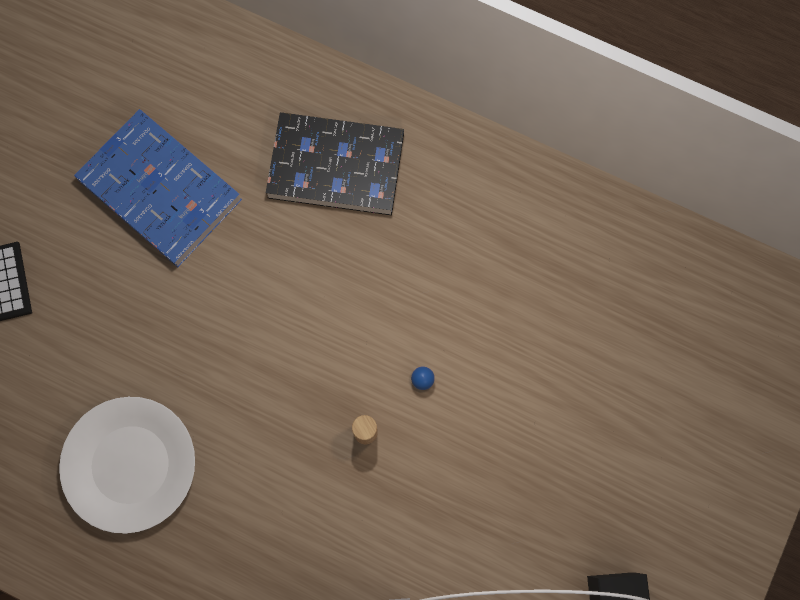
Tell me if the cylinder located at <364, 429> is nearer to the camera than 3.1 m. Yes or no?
Yes
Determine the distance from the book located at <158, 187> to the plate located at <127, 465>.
About 0.48 m
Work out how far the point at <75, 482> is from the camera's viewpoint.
About 1.73 m
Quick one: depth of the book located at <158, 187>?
About 1.83 m
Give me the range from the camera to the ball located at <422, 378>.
About 1.75 m
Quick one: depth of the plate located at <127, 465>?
About 1.75 m
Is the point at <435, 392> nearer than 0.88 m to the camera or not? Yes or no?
No
